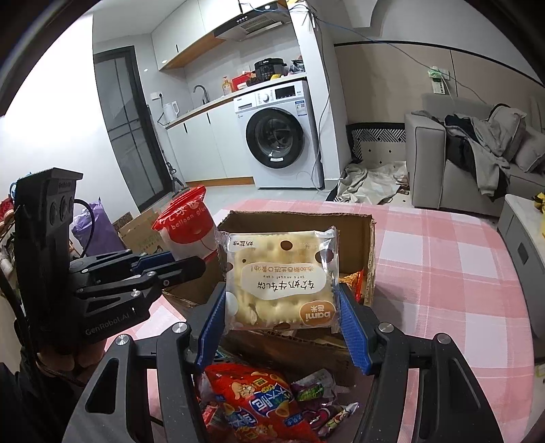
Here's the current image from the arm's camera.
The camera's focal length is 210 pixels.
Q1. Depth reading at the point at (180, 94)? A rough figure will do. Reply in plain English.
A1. The depth at the point at (180, 94) is 8 feet.

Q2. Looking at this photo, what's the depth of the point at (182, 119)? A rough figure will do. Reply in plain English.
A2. From the lens, the point at (182, 119) is about 7 feet away.

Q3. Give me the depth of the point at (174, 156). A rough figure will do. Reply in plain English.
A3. In this image, the depth of the point at (174, 156) is roughly 9 feet.

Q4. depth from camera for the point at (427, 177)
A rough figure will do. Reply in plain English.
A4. From where the picture was taken, the point at (427, 177) is about 4 feet away.

